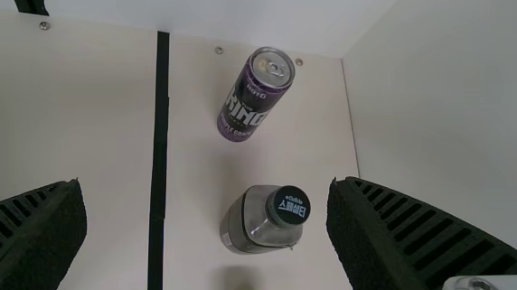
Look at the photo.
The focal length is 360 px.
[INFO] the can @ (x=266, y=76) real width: 0.053 m
